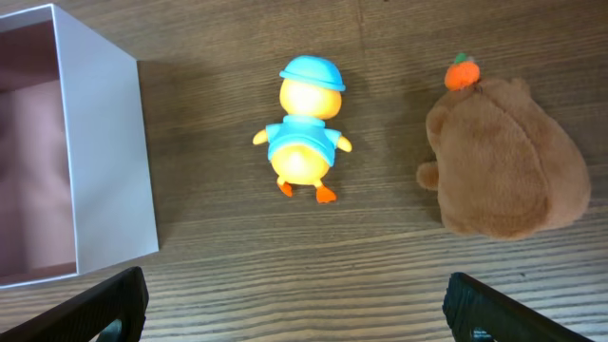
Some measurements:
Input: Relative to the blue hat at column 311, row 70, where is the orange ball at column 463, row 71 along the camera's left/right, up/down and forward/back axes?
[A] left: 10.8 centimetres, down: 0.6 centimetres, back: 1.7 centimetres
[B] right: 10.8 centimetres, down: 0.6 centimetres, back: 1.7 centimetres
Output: B
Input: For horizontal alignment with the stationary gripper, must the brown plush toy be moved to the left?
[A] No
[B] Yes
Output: B
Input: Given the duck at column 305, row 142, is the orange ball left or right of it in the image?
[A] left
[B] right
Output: B
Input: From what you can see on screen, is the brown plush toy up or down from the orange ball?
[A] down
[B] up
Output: A
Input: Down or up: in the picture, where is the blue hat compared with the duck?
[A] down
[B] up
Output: B
